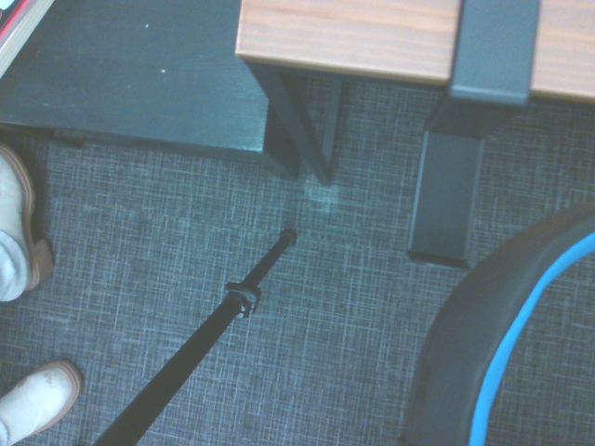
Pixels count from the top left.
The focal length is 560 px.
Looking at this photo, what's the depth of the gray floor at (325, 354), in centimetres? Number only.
103.0
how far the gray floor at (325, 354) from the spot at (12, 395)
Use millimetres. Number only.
557
